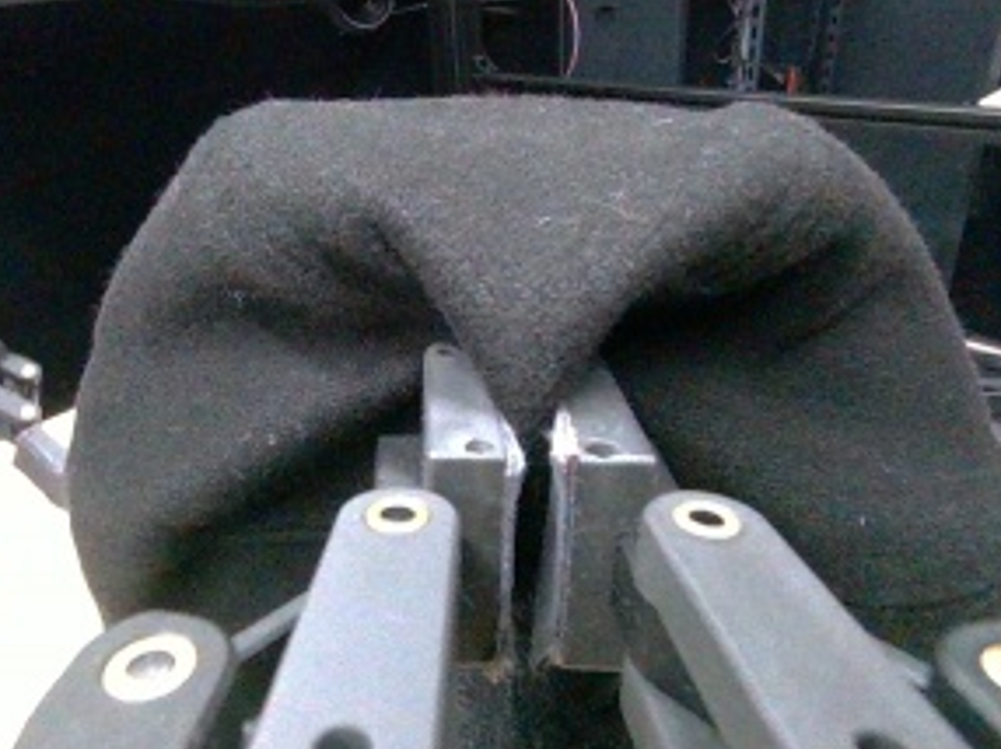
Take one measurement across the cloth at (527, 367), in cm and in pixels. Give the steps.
Real size: about 12.3 cm
Opposite edges: (92, 354), (973, 381)
Apparent size = sqrt((973 - 92)^2 + (381 - 354)^2) = 881 px
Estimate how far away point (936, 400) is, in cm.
9.5
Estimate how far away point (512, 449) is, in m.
0.081
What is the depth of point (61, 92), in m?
1.162
